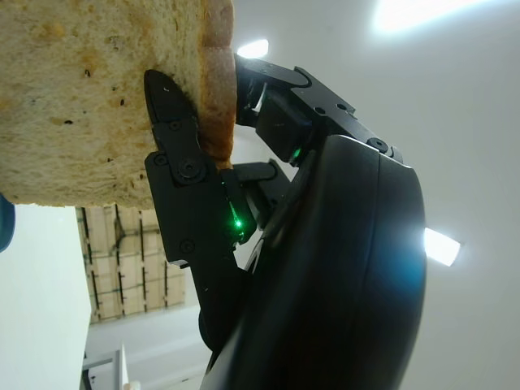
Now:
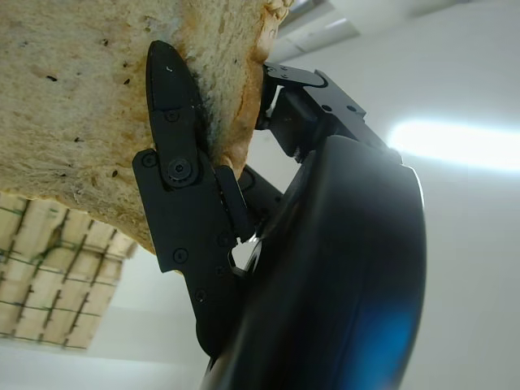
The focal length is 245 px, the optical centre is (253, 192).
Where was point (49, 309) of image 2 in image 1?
[142, 285]
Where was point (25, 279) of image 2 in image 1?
[112, 269]
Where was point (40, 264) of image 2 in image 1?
[118, 253]
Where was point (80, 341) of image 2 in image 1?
[177, 298]
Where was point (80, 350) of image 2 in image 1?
[179, 305]
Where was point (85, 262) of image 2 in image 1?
[151, 239]
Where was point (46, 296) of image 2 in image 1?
[135, 275]
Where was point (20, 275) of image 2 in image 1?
[107, 267]
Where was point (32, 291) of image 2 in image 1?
[123, 276]
